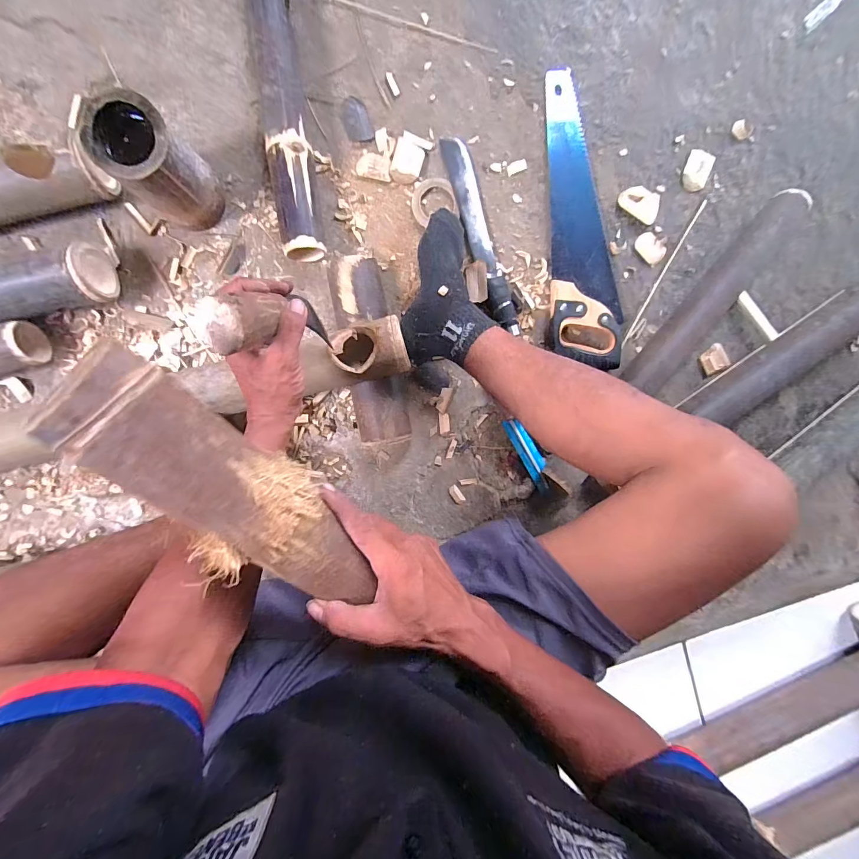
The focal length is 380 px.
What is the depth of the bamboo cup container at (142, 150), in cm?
50.7
